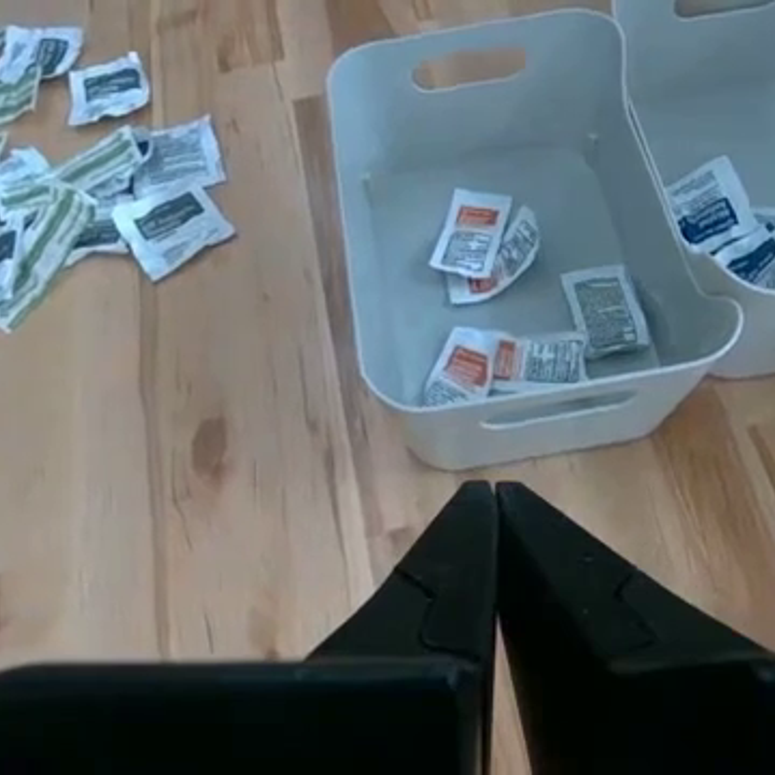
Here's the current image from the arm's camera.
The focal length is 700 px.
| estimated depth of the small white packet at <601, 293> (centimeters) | 33.8 |
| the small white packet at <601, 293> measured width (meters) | 0.030 |
